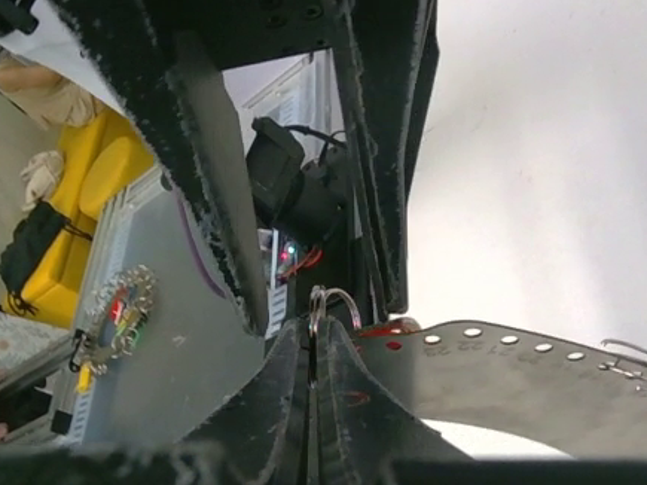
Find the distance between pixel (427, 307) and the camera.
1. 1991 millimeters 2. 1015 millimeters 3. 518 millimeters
3

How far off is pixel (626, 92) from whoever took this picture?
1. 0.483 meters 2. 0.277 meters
1

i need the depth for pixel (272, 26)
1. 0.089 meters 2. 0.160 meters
2

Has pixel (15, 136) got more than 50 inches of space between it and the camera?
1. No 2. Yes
2

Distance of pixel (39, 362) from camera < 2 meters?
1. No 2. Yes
2

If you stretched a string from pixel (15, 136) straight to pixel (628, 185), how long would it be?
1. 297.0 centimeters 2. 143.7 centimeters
1

